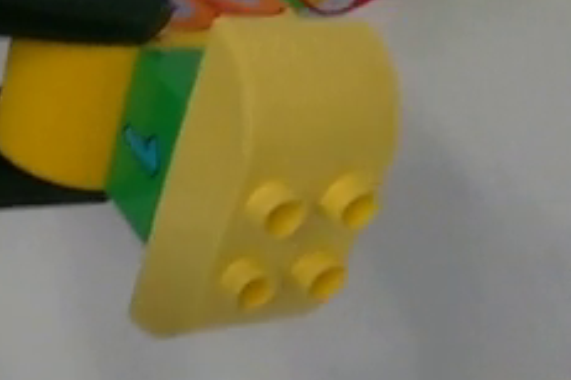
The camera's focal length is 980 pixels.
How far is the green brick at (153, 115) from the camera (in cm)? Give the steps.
Physical size ~ 3.3 cm
Edges: (126, 216), (172, 49)
Size in the image = sqrt((172 - 126)**2 + (216 - 49)**2) = 173 px
Distance from the camera = focal length * physical size / size in the image = 980 * 3.3 / 173 = 18.7 cm
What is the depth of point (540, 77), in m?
0.370
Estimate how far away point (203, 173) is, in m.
0.161
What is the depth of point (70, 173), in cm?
19.1
